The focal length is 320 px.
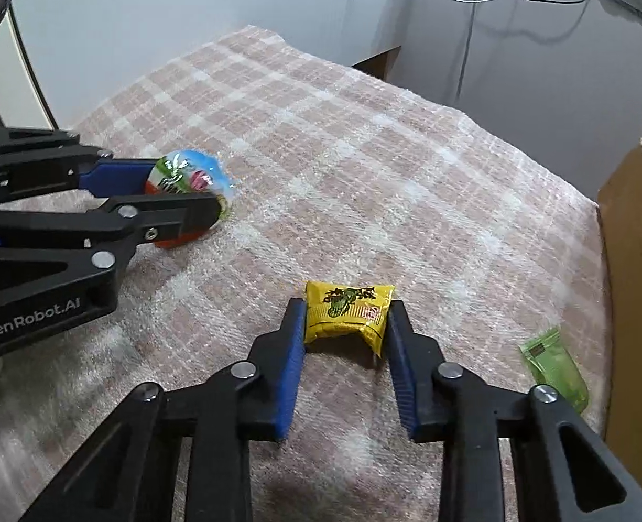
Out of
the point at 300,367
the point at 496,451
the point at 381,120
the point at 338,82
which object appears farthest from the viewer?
the point at 338,82

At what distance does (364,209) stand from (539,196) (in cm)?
11.3

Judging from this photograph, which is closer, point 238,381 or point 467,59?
point 238,381

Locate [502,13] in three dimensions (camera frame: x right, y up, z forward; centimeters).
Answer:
(29.9, 40.5, 35.2)

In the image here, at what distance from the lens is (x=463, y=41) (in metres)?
0.442

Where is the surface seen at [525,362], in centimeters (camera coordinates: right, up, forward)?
(8.6, -4.6, 11.3)

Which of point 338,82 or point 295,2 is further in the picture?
point 295,2

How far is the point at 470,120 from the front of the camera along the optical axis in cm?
19.5

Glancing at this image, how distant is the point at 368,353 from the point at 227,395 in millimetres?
61

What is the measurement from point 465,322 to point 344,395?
0.058 m

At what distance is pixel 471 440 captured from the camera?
5.5 centimetres

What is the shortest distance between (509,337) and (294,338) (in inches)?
3.57

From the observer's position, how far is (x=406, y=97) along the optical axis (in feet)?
0.646

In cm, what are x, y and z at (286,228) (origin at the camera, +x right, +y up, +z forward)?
(-1.6, 1.4, 14.4)

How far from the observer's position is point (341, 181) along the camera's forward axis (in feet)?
0.522

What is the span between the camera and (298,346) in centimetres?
10.2

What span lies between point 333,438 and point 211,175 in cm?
11.6

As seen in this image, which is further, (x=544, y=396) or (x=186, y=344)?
(x=186, y=344)

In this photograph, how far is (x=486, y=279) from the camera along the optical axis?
0.133m

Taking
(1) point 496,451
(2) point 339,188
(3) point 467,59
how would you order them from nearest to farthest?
(1) point 496,451
(2) point 339,188
(3) point 467,59

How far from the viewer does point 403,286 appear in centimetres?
13.1

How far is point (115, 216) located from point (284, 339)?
68 mm

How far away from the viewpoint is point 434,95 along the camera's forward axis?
566 mm
